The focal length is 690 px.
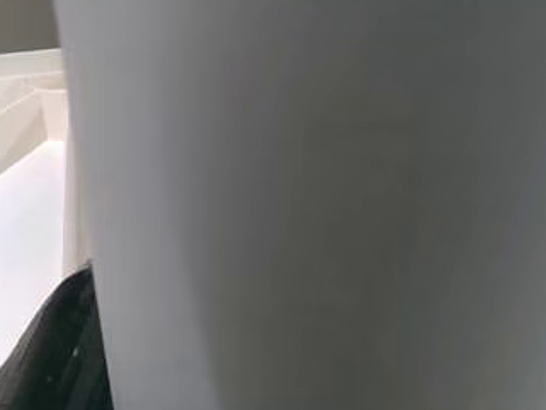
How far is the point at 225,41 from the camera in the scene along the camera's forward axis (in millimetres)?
47

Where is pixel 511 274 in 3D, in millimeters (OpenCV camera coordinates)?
(19, 6, 56)

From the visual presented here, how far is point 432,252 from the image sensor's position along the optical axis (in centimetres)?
5.4

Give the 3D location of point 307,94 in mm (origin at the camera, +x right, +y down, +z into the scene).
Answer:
(2, -8, 47)

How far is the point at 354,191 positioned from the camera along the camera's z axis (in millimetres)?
51

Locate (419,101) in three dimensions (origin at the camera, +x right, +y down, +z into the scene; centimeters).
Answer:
(1.0, -0.7, 4.8)

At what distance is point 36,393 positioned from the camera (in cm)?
5.9

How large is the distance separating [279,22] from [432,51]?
0.01m

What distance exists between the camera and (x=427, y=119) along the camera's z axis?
0.05m

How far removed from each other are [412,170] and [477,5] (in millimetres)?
12

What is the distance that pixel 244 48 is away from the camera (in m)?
0.05

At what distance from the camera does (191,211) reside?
0.05 meters

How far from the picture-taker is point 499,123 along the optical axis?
4.9 centimetres

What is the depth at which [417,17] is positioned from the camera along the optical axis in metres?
0.04
